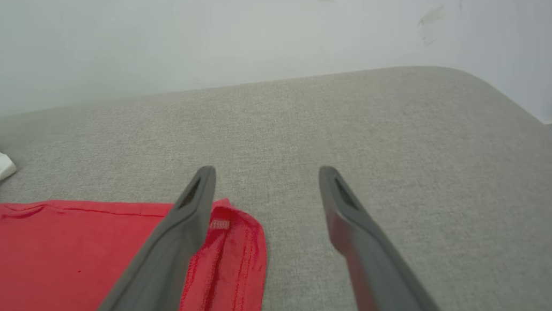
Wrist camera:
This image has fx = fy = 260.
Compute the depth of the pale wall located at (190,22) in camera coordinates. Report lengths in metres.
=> 0.485
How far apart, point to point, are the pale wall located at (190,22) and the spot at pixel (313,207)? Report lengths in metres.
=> 0.441
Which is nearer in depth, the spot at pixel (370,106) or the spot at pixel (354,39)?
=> spot at pixel (370,106)
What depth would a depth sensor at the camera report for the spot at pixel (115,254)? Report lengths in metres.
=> 0.187
